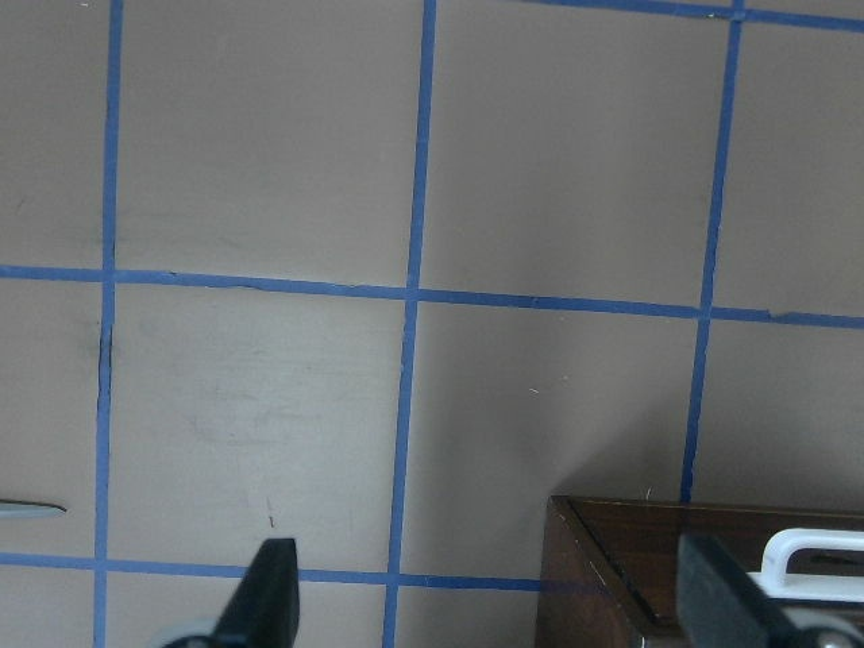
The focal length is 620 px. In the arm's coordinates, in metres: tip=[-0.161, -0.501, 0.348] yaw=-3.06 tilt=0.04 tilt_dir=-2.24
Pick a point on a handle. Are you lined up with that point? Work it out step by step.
Handle: at (778, 583)
Going straight down, the gripper lands at: (438, 364)
Offset right in the image ≈ 0.189 m
Offset up in the image ≈ -0.107 m
Image right, in the arm's axes = (cos(yaw), sin(yaw)) = (cos(-3.06), sin(-3.06)) = (-0.997, -0.082)
Image up, in the arm's axes = (-sin(yaw), cos(yaw)) = (0.082, -0.997)
Move = offset right × image right + offset up × image up = 0.189 × (-0.997, -0.082) + (-0.107) × (0.082, -0.997) = (-0.197, 0.091) m
Target = tip + move = (-0.161, -0.501) + (-0.197, 0.091) = (-0.358, -0.410) m
Length of the move = √((-0.197)² + 0.091²) = 0.217 m
Lined up (within 0.02 m)? 0.217 ≥ 0.02, so no
